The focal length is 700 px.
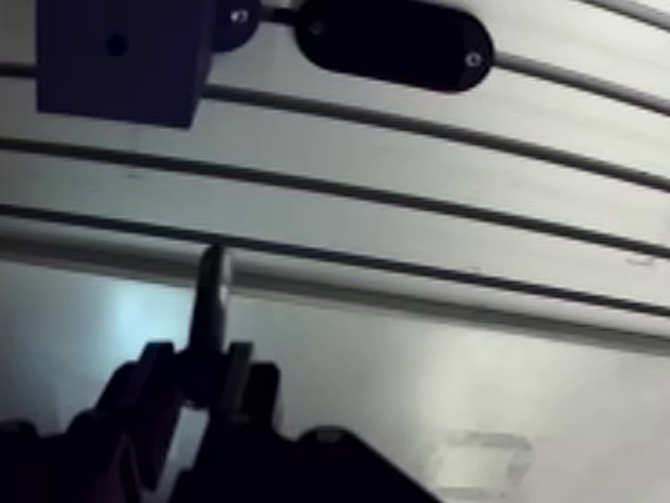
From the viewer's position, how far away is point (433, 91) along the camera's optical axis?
0.36 m

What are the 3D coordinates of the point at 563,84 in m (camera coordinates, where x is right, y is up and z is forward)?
(0.129, 0.095, 0.371)

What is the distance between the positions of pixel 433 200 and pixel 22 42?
0.850 ft

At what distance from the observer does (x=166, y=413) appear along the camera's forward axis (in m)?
0.16

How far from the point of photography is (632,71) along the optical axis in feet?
1.19

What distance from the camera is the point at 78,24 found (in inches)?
10.83

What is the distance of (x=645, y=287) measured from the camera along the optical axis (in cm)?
45.9

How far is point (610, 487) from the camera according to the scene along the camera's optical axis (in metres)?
0.59

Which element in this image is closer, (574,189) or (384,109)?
(384,109)

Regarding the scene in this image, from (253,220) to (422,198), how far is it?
0.340 ft

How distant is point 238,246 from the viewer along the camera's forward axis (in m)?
0.44

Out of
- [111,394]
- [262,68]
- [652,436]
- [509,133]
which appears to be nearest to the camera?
[111,394]

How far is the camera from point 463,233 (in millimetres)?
432

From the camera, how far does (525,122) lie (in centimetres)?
38.4

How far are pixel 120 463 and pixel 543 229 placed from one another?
36.0 centimetres

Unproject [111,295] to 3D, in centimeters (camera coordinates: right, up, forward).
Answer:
(-14.8, -2.8, 44.5)

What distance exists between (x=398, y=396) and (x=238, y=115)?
24.3 cm

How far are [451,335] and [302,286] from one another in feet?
0.35

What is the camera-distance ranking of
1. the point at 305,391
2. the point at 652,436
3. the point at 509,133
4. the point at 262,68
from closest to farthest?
the point at 262,68 < the point at 509,133 < the point at 305,391 < the point at 652,436

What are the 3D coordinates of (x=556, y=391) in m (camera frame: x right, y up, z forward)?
(0.170, -0.105, 0.506)

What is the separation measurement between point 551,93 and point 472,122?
48 mm

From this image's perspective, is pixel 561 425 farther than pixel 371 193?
Yes

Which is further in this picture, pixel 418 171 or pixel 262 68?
pixel 418 171
